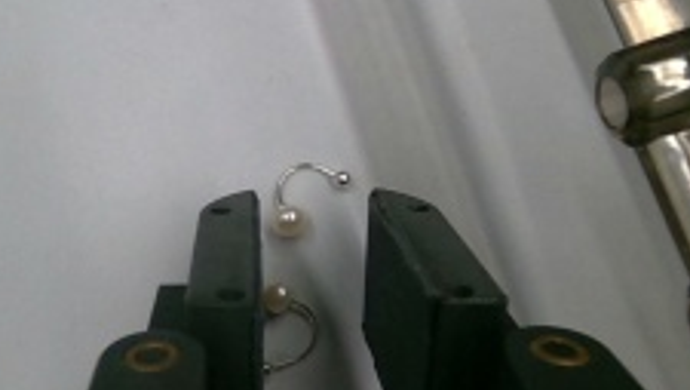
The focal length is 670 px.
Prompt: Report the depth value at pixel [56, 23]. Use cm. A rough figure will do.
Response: 12

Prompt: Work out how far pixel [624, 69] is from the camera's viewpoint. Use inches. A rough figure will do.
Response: 3

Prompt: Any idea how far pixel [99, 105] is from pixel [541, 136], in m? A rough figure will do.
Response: 0.08

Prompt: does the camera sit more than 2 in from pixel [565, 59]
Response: Yes

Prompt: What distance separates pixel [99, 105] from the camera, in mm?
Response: 117

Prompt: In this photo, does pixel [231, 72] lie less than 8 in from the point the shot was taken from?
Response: Yes

